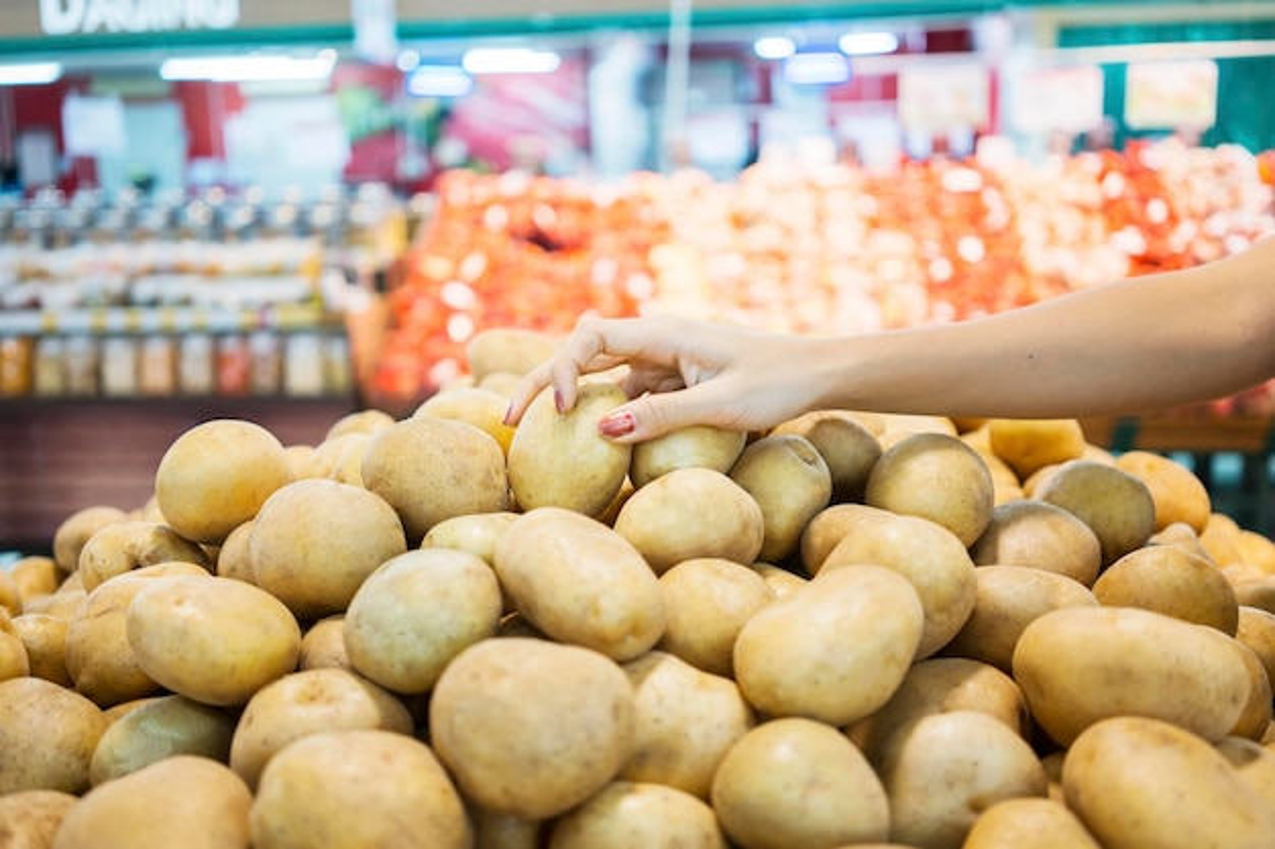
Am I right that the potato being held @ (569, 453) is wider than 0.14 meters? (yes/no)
No

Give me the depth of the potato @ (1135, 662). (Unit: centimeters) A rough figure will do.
82 centimeters, roughly.

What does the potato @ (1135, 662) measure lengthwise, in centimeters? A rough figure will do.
Probably 11 centimeters.

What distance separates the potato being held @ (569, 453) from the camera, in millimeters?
Estimated at 940 millimeters.

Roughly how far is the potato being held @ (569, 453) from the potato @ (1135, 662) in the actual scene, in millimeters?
Just about 298 millimeters.

